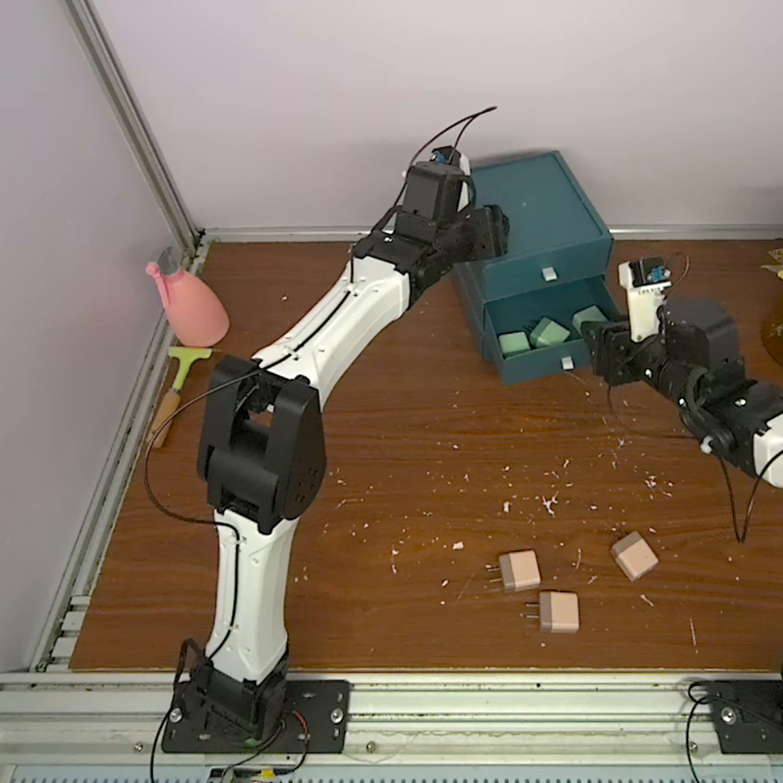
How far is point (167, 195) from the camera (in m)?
1.169
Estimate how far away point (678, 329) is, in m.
0.644
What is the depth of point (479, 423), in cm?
99.0
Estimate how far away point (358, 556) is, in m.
0.872
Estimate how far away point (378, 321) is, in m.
0.655
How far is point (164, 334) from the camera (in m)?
1.160
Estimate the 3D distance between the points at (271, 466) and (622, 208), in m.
0.972
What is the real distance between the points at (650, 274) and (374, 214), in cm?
31.1
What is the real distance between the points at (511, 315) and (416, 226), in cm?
27.6
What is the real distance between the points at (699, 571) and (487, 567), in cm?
26.9
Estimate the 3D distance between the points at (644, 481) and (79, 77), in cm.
98.8
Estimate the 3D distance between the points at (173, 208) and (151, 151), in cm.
12.3
